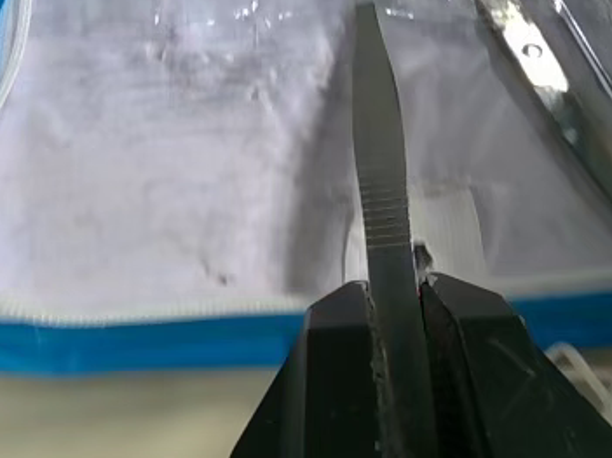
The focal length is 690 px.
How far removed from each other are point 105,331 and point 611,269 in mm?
96

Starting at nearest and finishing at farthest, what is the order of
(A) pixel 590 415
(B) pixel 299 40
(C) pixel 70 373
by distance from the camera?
(A) pixel 590 415 → (C) pixel 70 373 → (B) pixel 299 40

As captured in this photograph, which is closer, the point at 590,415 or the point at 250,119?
the point at 590,415

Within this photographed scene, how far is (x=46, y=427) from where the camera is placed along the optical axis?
0.12m

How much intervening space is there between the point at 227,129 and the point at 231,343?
4.5 cm

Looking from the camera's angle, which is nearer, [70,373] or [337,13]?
[70,373]

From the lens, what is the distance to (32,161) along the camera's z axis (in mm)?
140

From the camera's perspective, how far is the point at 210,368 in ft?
0.42

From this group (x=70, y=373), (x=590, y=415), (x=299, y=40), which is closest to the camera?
(x=590, y=415)

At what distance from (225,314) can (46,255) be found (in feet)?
0.12

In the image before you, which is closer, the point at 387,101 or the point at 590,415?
the point at 590,415

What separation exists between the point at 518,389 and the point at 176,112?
9.9 centimetres

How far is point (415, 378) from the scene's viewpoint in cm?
8.5

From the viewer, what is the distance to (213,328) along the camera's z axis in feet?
0.41

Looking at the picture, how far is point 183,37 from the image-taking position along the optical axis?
0.15 metres

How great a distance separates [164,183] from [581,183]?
0.278 ft

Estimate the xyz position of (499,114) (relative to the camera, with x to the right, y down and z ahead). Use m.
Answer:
(0.041, -0.025, 0.144)

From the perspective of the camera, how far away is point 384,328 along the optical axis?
91 millimetres

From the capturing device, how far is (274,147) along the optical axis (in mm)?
142

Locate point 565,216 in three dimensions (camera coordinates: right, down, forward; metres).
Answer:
(0.052, -0.003, 0.136)

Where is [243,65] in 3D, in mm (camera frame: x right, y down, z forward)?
(-14, -36, 149)

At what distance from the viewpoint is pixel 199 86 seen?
0.15 metres

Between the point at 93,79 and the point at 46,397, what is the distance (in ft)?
0.22
